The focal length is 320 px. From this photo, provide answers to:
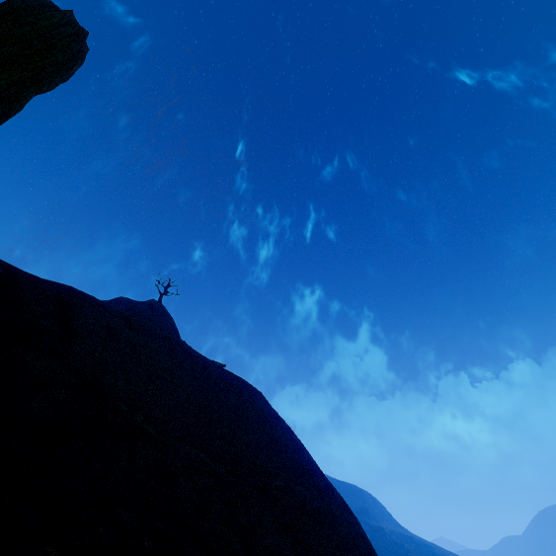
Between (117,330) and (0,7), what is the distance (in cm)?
1394

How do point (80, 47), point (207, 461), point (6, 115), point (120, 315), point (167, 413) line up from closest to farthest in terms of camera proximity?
point (6, 115) → point (80, 47) → point (207, 461) → point (167, 413) → point (120, 315)

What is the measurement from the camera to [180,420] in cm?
1448

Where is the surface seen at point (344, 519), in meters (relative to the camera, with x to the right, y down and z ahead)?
(3.01, 11.00, 13.99)

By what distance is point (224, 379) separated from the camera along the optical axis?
1990cm

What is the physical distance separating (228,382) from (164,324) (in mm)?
9969

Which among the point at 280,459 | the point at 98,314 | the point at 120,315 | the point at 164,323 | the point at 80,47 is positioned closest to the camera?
the point at 80,47

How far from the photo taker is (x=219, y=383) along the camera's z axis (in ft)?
63.3

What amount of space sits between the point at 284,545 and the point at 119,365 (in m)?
8.86

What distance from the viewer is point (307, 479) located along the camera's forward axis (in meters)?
15.7

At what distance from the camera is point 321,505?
1368 centimetres

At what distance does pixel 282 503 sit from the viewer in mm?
12388

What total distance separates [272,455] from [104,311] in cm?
1092

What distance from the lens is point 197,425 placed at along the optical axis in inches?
622

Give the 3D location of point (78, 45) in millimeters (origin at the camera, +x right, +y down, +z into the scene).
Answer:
(-931, -1083, 1540)

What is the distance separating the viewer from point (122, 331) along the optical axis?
1404cm

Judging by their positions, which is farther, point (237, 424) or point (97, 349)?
point (237, 424)

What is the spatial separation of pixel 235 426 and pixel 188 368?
4.05 m

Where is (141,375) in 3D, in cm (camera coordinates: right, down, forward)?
(-587, 426, 1379)

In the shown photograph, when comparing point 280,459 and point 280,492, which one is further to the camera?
point 280,459

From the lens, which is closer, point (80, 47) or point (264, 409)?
point (80, 47)

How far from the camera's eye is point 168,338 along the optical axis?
18.0m

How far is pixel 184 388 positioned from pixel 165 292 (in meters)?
18.9
